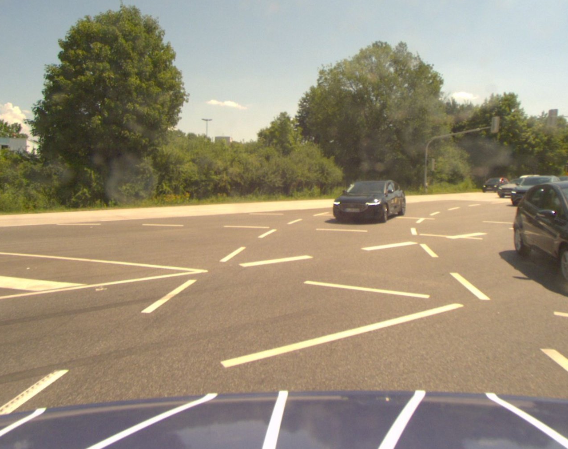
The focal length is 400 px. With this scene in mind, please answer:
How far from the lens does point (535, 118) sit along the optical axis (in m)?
50.4

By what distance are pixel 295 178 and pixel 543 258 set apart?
26048mm

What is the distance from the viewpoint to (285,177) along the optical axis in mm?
32174

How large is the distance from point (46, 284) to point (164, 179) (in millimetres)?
21658

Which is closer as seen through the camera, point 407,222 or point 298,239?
point 298,239

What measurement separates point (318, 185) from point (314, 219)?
18833 millimetres

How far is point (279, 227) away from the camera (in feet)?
45.5

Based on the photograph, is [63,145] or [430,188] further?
[430,188]

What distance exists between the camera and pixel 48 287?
6.78m

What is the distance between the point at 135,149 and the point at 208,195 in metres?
5.89

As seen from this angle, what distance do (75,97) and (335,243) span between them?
20.9m

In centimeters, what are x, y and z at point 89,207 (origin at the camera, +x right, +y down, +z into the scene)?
(-1174, -109, 2438)

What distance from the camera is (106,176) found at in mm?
24814

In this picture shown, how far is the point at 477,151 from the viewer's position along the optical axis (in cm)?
5259

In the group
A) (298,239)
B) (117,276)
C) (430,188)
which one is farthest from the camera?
(430,188)

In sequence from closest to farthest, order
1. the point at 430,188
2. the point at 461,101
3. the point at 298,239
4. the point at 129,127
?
the point at 298,239
the point at 129,127
the point at 430,188
the point at 461,101

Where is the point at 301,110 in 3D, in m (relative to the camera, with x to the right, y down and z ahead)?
(2.64, -16.72, 57.80)

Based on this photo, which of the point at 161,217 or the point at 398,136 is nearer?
the point at 161,217

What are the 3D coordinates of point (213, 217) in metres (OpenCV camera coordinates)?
(-2.97, -0.33, 17.18)

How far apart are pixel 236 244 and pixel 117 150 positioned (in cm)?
2182

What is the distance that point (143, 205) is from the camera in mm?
23956

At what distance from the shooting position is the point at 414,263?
817 centimetres

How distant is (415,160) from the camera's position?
45410mm
